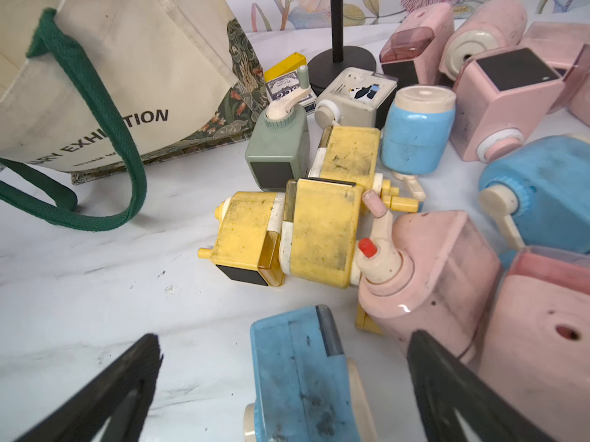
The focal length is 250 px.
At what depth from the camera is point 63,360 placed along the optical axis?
9.73 inches

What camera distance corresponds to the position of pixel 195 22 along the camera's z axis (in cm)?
22.1

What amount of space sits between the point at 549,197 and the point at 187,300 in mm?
316

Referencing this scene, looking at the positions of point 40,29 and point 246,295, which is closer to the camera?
point 40,29

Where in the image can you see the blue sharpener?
(298, 375)

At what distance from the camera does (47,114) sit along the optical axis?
0.190 m

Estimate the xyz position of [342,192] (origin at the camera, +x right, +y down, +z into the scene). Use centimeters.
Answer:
(3.5, -2.1, 19.0)

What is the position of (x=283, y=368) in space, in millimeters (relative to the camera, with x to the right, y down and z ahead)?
(-8, 85, 157)

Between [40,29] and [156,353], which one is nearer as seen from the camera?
[156,353]

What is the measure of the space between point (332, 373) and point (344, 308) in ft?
0.252

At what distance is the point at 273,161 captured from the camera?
0.246 meters

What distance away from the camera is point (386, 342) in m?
0.207

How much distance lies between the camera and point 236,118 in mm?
309

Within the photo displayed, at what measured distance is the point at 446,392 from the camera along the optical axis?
0.248ft

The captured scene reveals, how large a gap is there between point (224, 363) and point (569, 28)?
0.456 m

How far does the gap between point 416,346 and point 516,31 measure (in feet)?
1.037

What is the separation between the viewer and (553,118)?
0.920ft

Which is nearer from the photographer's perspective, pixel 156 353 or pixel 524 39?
pixel 156 353
